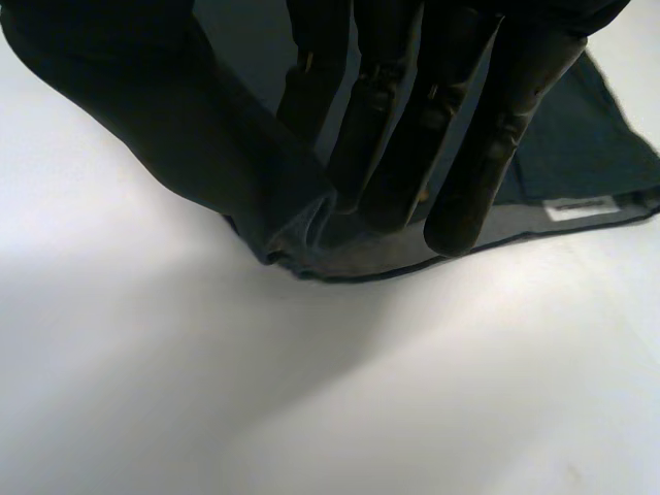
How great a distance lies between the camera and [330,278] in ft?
0.69

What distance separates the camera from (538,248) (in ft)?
0.86

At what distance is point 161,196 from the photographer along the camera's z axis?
0.664 feet

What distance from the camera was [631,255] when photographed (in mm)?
284

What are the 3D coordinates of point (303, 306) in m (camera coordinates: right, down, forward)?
(-0.011, 0.030, 0.198)

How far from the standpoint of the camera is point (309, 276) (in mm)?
205

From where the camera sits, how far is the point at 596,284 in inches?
10.42

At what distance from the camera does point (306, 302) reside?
7.84 inches

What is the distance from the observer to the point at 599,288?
264 millimetres

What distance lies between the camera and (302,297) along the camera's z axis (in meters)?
0.20
